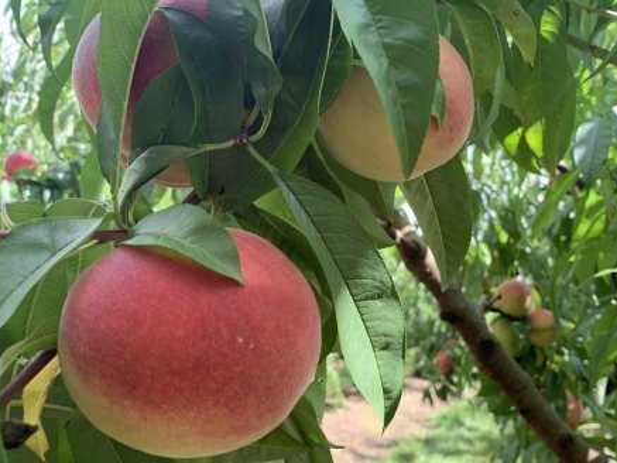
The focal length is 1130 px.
- depth at the green leaf at [355, 292]: 36 cm.
- distance camera to the ripe peach at [188, 349]: 31 cm.
- nearer of the spot at pixel [78, 383] and the spot at pixel [246, 179]: The spot at pixel [78, 383].
- the spot at pixel [57, 19] depth (from camera): 44 cm.
- real distance the green leaf at [355, 292] to the ripe peach at [188, 349]: 6 cm.
- d(the spot at pixel [417, 106], the spot at pixel [57, 19]): 19 cm.
